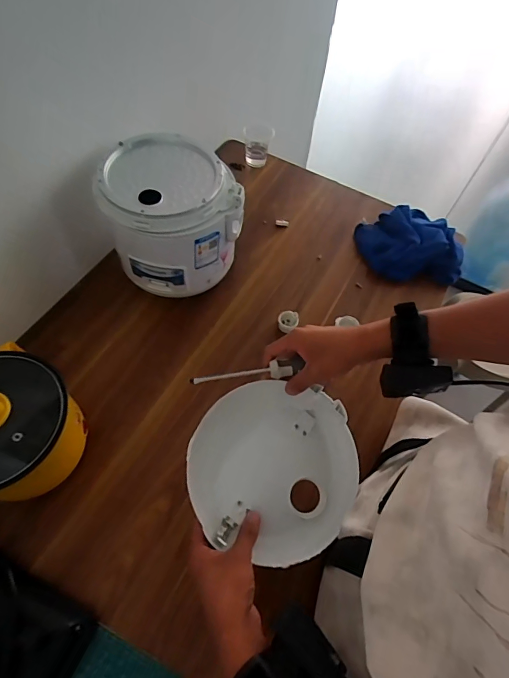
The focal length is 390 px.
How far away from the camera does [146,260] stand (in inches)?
24.06

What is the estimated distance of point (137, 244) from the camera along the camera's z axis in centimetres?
58.7

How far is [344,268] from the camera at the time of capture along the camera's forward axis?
2.542ft

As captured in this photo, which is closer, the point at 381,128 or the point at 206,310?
the point at 206,310

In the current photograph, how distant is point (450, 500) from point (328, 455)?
24.3cm

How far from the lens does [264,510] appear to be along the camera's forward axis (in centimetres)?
47.1

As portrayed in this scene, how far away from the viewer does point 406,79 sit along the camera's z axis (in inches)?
49.72

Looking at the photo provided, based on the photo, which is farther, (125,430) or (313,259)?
(313,259)

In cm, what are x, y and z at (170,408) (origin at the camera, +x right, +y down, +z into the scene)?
(-13.1, 10.8, 60.8)

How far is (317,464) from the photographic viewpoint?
509 mm

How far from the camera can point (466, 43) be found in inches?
42.56

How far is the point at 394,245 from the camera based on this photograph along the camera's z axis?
0.777 meters

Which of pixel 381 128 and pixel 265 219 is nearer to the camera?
pixel 265 219

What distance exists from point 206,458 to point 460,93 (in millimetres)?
1422

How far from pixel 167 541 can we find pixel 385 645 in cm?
33.4

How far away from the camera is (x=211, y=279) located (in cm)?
68.6

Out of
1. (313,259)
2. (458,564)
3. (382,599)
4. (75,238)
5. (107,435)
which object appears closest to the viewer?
(458,564)

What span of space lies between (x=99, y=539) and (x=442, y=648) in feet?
1.384

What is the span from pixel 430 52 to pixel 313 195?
67.5 cm

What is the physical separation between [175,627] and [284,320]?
0.472m

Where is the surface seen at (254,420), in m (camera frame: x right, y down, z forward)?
(0.000, 0.103, 0.492)

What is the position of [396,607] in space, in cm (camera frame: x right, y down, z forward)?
(10.0, 19.0, 27.7)

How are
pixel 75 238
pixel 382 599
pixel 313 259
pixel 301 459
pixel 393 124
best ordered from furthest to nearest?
pixel 393 124
pixel 313 259
pixel 75 238
pixel 301 459
pixel 382 599
